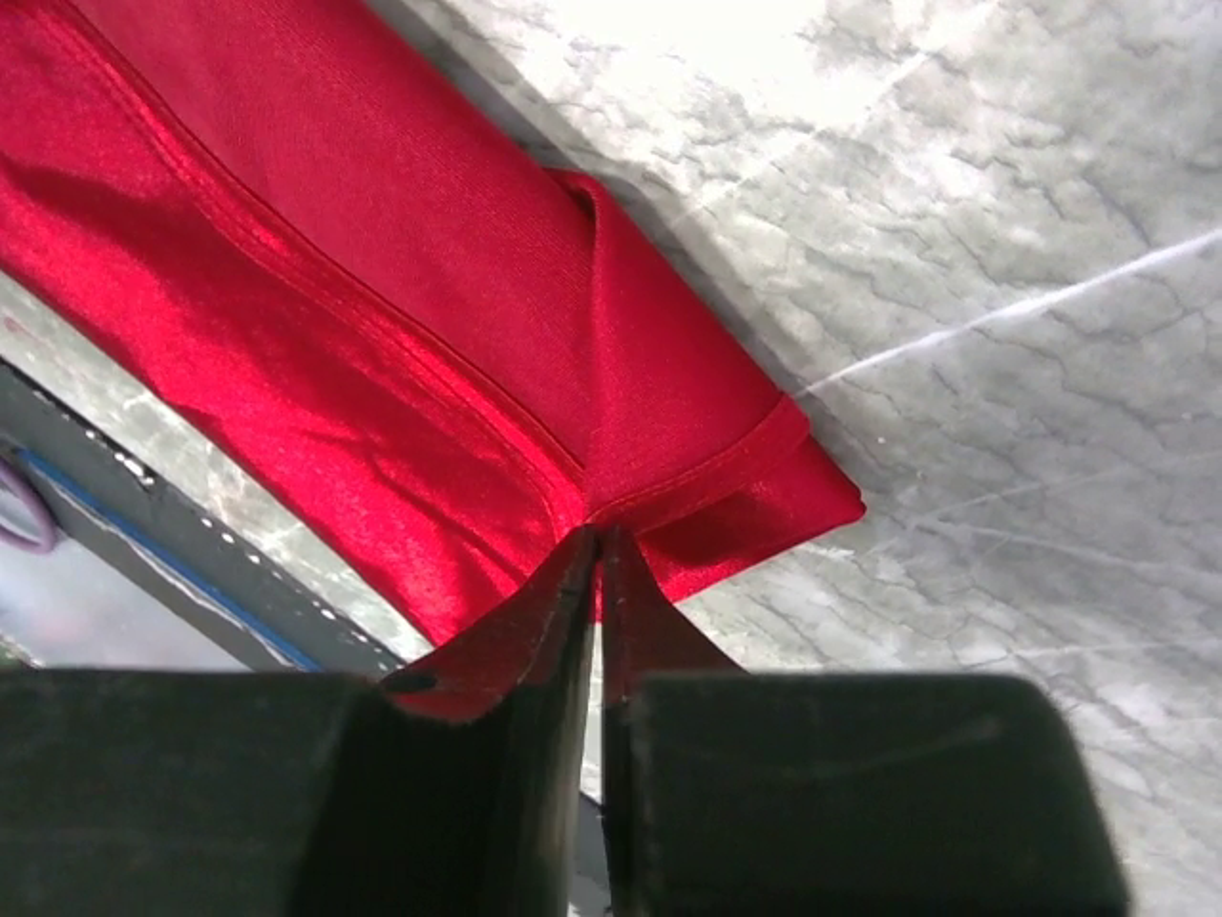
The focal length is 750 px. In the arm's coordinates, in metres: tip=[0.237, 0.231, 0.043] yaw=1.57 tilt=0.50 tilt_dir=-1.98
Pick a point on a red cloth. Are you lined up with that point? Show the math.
Red cloth: pixel (426, 329)
Spot straight below the gripper: (663, 460)
Offset right in the picture ≈ -0.055 m
Offset up in the picture ≈ 0.024 m
Picture right, in the arm's axes = (cos(yaw), sin(yaw)) = (cos(1.57), sin(1.57)) = (0.001, 1.000)
Picture up, in the arm's axes = (-sin(yaw), cos(yaw)) = (-1.000, 0.001)
Move = offset right · picture right + offset up · picture up = -0.055 · (0.001, 1.000) + 0.024 · (-1.000, 0.001) = (-0.024, -0.055) m
Target = tip + move = (0.237, 0.231) + (-0.024, -0.055) = (0.213, 0.176) m
Distance to move = √((-0.024)² + (-0.055)²) = 0.060 m
Lined up (within 0.02 m)? 0.060 ≥ 0.02, so no
